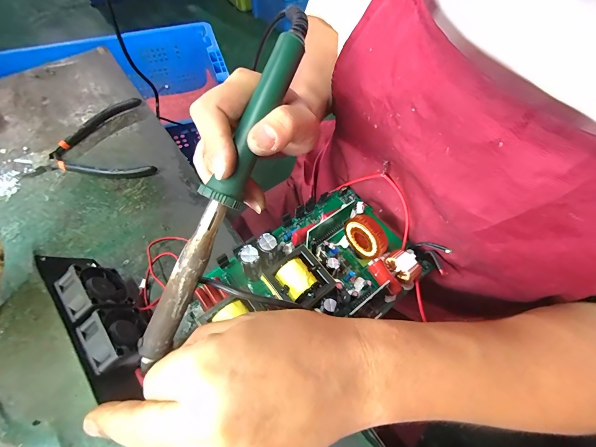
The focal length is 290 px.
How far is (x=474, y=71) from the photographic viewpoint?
0.14 metres

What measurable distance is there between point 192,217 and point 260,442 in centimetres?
22.3

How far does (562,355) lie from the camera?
17.6cm

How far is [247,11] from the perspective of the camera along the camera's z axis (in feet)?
6.92

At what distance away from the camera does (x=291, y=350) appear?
0.15 meters

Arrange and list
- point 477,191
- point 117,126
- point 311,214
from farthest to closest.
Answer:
point 117,126
point 311,214
point 477,191

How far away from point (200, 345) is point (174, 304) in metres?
0.06

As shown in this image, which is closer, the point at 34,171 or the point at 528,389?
the point at 528,389

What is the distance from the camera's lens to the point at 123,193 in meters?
0.32

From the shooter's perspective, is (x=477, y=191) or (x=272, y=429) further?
(x=477, y=191)

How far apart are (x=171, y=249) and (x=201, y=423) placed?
7.47 inches

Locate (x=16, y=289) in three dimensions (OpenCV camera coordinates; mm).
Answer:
(-259, 60, 263)

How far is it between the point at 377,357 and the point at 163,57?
1.04 meters

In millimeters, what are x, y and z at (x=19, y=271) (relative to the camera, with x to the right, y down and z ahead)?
(-264, 46, 270)

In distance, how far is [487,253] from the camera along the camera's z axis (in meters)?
0.21

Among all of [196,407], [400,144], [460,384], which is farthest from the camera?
[400,144]

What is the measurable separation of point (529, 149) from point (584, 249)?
0.241 feet

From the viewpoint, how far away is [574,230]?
0.525 ft

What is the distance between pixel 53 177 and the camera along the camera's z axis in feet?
1.07

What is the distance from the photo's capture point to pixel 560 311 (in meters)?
0.22

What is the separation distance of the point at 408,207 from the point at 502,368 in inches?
5.77

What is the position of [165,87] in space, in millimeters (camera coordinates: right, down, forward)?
(-436, -450, 941)
